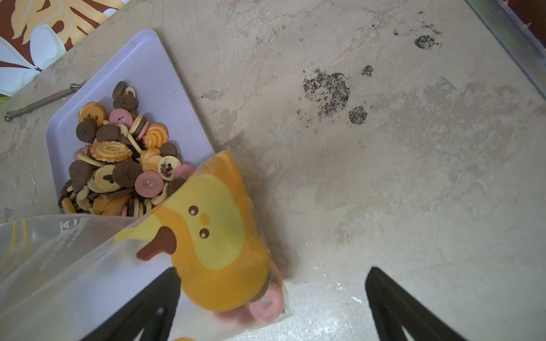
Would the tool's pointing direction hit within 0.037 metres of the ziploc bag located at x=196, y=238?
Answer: nope
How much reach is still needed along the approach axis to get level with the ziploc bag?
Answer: around 0.06 metres
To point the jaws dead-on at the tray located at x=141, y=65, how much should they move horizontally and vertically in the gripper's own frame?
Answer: 0.21 metres left / 0.09 metres up
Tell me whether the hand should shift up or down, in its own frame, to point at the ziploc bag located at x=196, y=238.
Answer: down
